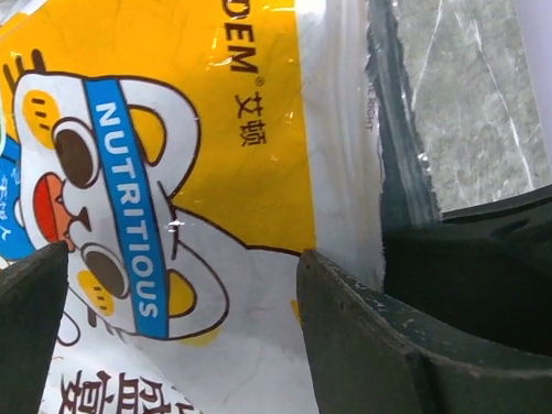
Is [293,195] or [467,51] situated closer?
[293,195]

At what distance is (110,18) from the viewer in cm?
13.3

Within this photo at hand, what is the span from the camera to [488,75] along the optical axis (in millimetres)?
530

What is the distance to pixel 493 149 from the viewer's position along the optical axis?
53.6 cm

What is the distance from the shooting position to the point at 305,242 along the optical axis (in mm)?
140

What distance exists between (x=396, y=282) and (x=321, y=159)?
4.5 cm

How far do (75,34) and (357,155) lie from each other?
91 millimetres

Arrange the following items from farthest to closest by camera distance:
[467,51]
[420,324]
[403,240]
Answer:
[467,51] > [403,240] > [420,324]

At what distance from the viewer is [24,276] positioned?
105 mm

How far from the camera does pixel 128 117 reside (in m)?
0.139

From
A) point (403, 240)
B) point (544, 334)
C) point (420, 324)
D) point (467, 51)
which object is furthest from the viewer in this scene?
point (467, 51)

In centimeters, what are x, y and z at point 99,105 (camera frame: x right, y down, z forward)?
(-5.4, -3.1, 14.0)

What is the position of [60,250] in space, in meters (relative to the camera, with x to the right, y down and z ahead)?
(-0.064, 0.013, 0.133)

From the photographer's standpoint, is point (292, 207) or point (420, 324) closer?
point (420, 324)

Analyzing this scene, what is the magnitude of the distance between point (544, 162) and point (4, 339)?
0.594 m

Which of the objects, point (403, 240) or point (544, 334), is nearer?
point (544, 334)

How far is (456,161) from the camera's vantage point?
51.6 centimetres

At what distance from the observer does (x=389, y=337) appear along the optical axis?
0.085 m

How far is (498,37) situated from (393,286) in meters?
0.475

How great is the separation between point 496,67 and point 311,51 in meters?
0.476

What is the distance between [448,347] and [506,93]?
0.526 m

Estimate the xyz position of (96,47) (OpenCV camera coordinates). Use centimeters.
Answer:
(-5.4, -4.8, 13.6)

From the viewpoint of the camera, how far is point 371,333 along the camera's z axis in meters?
0.089
